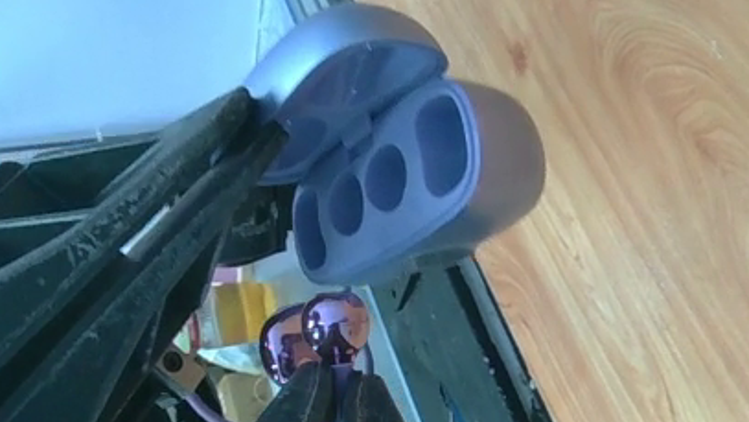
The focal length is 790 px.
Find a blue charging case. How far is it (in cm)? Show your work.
Pixel: (411, 161)
Endpoints: (334, 7), (446, 259)
Apparent span = sqrt((446 - 334)^2 + (259 - 7)^2) = 276 px
Actual span ≈ 4.9 cm
Distance = focal length * actual span / apparent span = 790 * 4.9 / 276 = 14.0 cm
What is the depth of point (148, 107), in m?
0.867
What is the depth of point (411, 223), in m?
0.144
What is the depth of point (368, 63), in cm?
13.9
